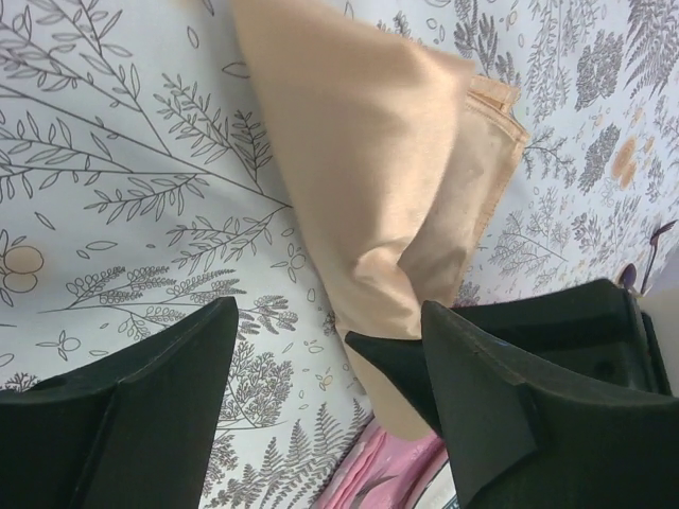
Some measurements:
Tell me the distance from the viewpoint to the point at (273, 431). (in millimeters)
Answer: Somewhere near 245 mm.
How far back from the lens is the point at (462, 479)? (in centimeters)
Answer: I'd say 10.4 cm.
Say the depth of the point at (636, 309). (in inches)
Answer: Approximately 7.0 in.
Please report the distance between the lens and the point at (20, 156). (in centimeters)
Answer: The point at (20, 156) sits about 11.6 cm away.
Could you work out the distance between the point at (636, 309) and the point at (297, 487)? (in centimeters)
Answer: Best guess: 23.8 cm.
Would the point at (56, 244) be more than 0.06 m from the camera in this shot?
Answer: Yes
